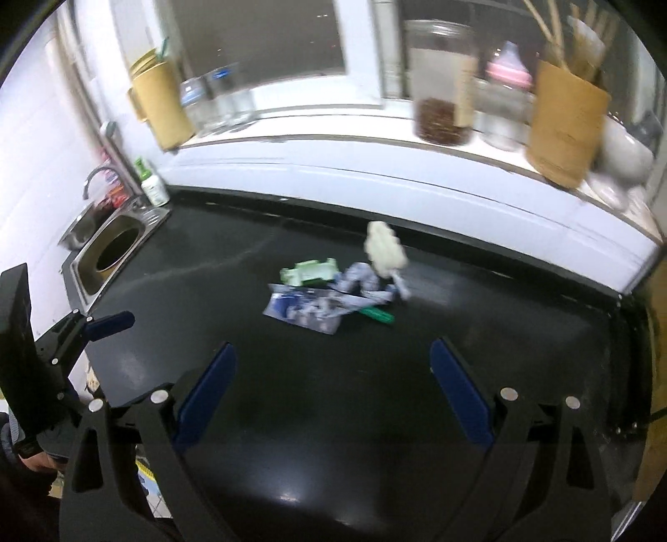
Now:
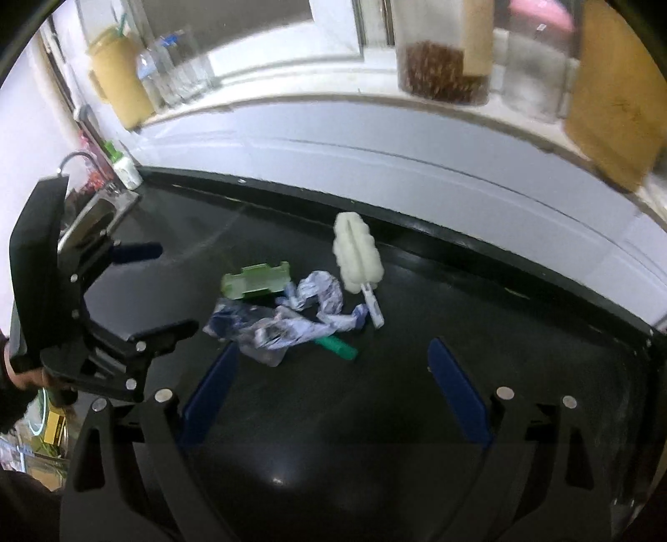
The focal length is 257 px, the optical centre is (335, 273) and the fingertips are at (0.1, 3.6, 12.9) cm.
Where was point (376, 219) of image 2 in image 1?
[397, 226]
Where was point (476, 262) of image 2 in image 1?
[469, 253]
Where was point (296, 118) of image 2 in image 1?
[336, 152]
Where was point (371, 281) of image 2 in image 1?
[398, 268]
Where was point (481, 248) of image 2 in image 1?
[472, 242]
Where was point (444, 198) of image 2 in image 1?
[444, 208]
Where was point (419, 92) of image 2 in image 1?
[426, 136]
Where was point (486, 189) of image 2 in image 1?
[472, 199]
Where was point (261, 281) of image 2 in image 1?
[314, 272]
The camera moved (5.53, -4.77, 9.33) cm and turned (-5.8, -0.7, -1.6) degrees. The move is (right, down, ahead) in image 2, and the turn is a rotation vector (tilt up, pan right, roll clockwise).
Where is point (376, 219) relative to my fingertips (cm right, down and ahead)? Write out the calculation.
In image 1: (397, 226)
Lens distortion: small
With the camera's turn undone = (397, 226) rotated by (5.8, 0.7, 1.6) degrees = (404, 200)
Disparity in x = 404 - 376 = 28 px
Pixels from centre = 404 - 335 = 69 px
Depth = (focal length * move right - pixels from centre * move ahead) / disparity = (257 * 5.53 - 69 * 9.33) / 28 = (1421.21 - 643.77) / 28 = 777.44 / 28 = 27.8 cm
Right of the camera ~ 4.6 cm
Down from the camera ~ -6.0 cm
Offset = (right, down, depth) - fingertips = (4.6, -6.0, 27.8) - (0.1, 3.6, 12.9) = (4.5, -9.6, 14.9) cm
Between the fingers? no
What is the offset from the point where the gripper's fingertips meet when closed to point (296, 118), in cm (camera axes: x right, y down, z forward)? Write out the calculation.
In image 1: (336, 152)
Lens distortion: too large to triangulate
Depth ~ 23.1 cm
Right of the camera ~ -4.1 cm
Down from the camera ~ -16.3 cm
Offset = (right, down, depth) - fingertips = (-4.1, -16.3, 23.1) - (0.1, 3.6, 12.9) = (-4.2, -19.9, 10.2) cm
Between the fingers? no
